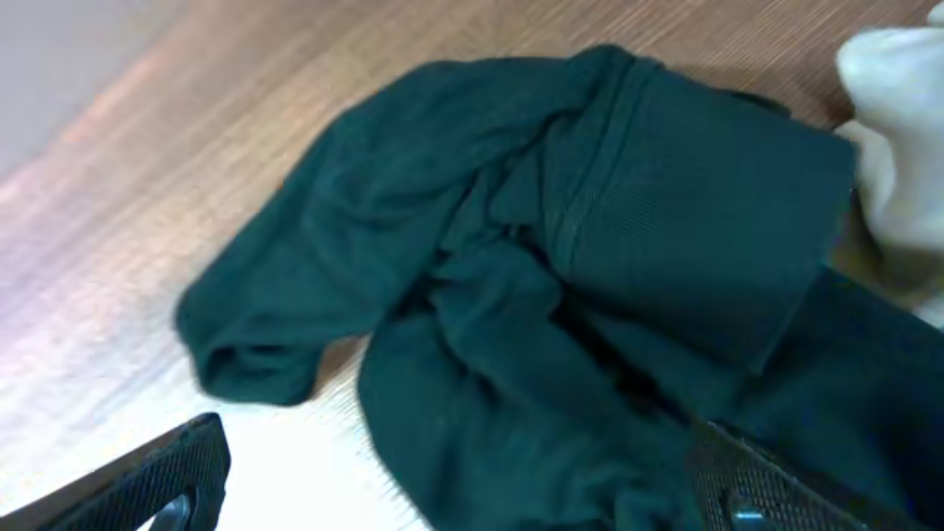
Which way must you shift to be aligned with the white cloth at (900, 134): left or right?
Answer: right
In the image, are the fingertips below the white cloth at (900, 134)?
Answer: yes
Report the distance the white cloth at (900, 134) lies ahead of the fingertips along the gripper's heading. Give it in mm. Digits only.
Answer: 103
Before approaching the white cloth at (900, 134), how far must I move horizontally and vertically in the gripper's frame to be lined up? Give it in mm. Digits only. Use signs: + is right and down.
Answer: [154, -43]
